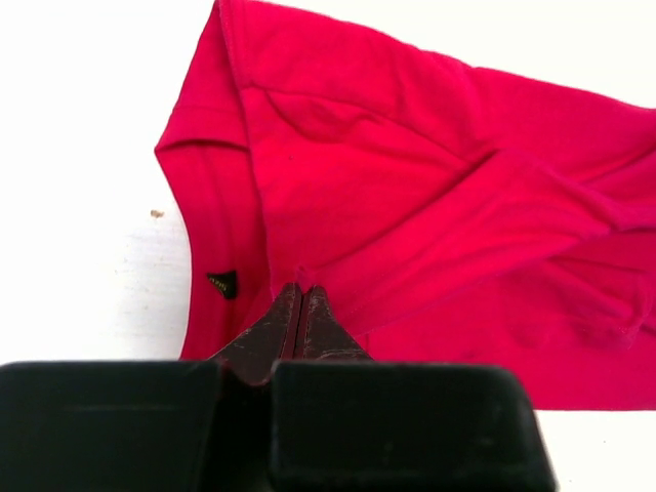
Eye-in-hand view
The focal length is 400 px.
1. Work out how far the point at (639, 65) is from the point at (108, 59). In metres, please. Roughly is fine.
About 0.29 m
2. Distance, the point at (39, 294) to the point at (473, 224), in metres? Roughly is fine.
About 0.24 m
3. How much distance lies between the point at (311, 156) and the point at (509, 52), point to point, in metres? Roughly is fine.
About 0.13 m
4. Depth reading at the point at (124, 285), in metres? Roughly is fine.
About 0.23 m
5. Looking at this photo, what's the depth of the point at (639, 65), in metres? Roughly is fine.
About 0.23 m
